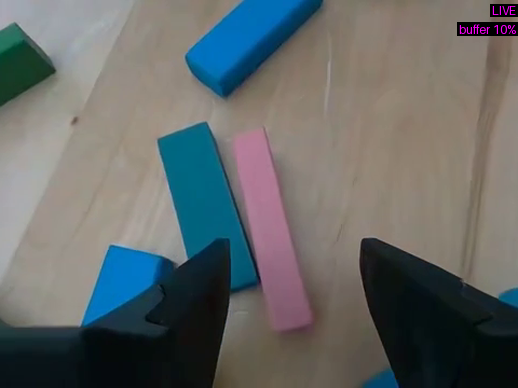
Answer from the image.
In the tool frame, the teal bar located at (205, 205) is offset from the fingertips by 3 centimeters left, 0 centimeters up and 4 centimeters forward.
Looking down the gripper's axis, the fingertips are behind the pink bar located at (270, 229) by 2 centimeters.
